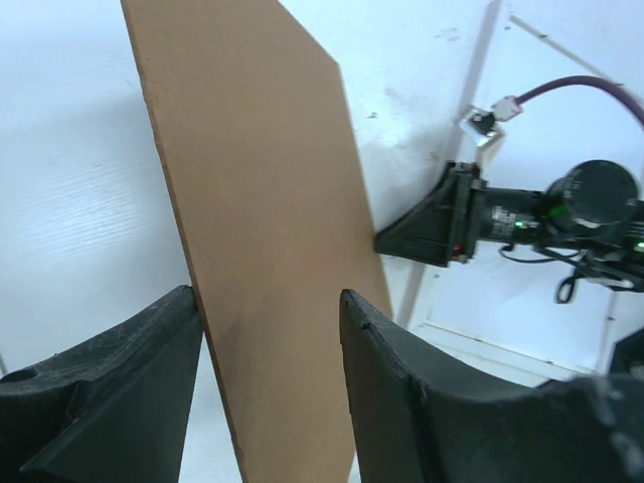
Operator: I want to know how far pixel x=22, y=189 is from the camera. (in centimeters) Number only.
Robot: 38.3
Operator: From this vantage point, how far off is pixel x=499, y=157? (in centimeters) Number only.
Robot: 59.7
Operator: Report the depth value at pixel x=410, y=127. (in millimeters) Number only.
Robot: 548
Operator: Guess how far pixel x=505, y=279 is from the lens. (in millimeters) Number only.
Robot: 599
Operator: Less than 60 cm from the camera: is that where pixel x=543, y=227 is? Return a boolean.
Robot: true
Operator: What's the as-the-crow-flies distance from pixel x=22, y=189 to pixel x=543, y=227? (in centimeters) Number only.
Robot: 49.5
